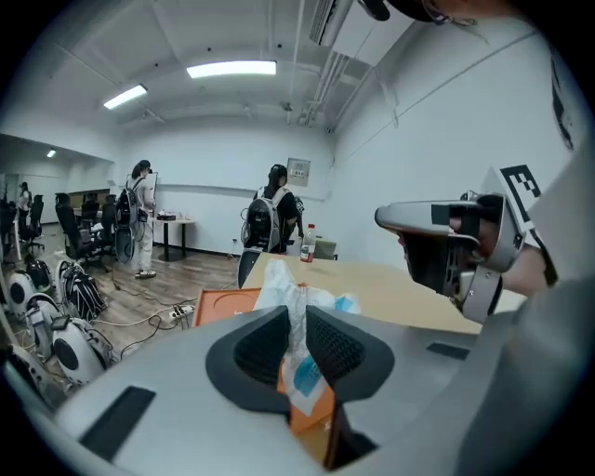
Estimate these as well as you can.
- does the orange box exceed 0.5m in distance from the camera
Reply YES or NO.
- NO
